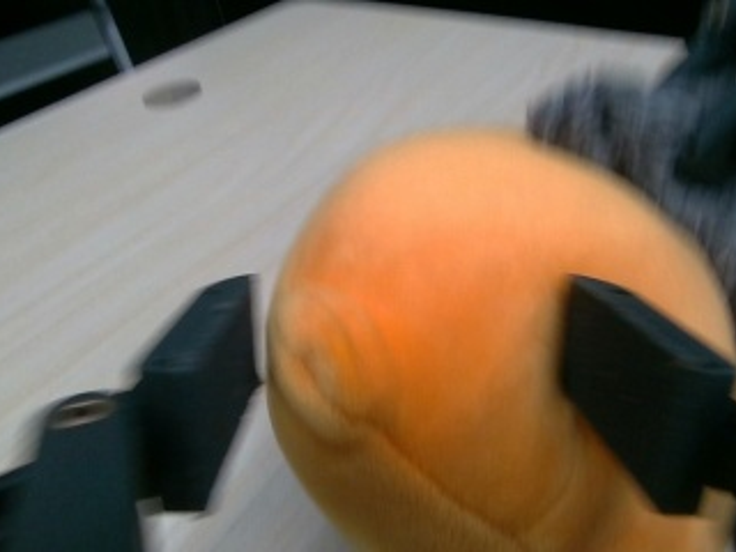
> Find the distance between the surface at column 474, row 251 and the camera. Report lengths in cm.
It's 9.4 centimeters away.
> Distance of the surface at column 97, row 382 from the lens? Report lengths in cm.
It's roughly 20.8 centimeters from the lens.
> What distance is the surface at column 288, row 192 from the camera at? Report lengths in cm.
Around 29.6 centimeters.
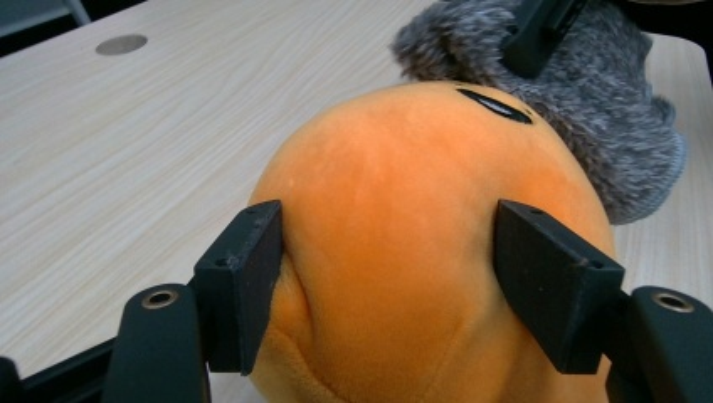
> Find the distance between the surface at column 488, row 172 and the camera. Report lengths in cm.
It's 9.2 centimeters away.
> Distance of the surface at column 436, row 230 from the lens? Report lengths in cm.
It's roughly 8.4 centimeters from the lens.
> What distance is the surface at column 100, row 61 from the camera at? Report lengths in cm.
Around 35.0 centimeters.
